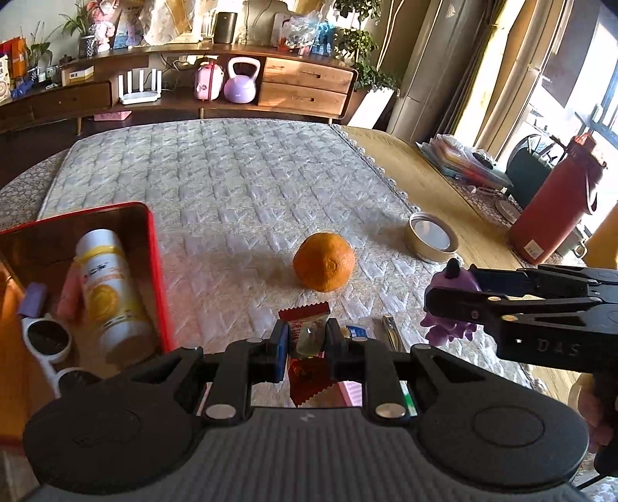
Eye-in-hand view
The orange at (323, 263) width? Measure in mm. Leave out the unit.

50

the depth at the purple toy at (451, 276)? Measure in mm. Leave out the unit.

165

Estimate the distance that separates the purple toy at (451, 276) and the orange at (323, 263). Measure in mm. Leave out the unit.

105

